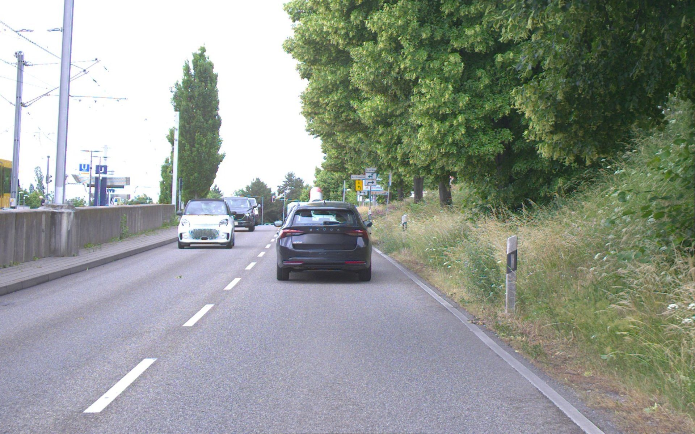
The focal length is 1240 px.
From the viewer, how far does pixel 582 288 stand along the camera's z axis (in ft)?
48.3

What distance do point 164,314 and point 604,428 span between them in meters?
8.91

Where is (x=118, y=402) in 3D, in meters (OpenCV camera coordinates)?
(-1.70, 1.41, 9.28)

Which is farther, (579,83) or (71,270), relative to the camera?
(71,270)

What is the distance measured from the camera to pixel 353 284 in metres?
22.2

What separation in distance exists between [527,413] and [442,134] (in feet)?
53.7

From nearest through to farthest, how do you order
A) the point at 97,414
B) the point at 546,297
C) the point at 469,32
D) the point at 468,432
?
the point at 468,432
the point at 97,414
the point at 546,297
the point at 469,32

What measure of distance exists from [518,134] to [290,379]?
612 inches

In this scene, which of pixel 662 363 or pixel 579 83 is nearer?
pixel 662 363

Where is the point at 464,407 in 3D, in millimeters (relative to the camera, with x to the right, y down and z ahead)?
(888, 1445, 9239)

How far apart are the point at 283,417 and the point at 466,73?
670 inches

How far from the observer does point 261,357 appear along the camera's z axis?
39.6 feet

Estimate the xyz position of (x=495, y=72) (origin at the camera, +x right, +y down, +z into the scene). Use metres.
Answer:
(3.07, -2.85, 25.42)

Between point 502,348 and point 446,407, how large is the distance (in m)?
3.79

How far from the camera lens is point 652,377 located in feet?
33.6

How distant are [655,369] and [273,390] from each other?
3.19m

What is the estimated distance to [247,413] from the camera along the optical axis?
888cm

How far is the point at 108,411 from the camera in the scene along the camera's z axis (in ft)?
29.2

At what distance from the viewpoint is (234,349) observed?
41.4 feet

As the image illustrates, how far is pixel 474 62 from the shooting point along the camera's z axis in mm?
26179

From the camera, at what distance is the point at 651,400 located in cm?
949

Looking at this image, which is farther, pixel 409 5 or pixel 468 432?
pixel 409 5

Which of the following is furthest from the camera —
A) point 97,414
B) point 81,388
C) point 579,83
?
point 579,83
